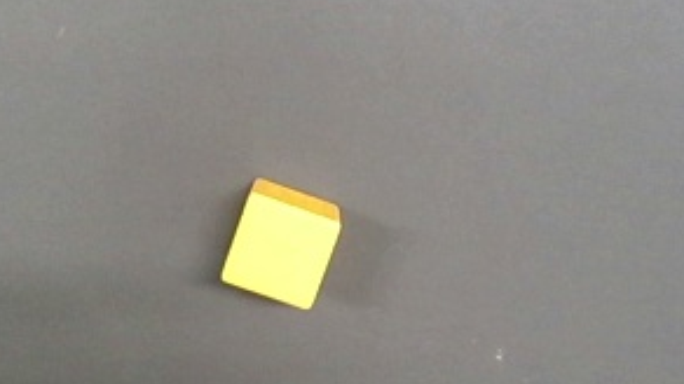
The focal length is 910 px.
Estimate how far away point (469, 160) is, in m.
0.514
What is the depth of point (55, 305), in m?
0.530
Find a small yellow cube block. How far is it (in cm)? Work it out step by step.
Location: (286, 232)
Endpoints: (236, 228), (329, 260)
Apparent size = sqrt((329 - 236)**2 + (260 - 228)**2) = 98 px
Actual size ~ 5.1 cm
Distance = focal length * actual size / apparent size = 910 * 5.1 / 98 = 47.4 cm
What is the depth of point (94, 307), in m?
0.531
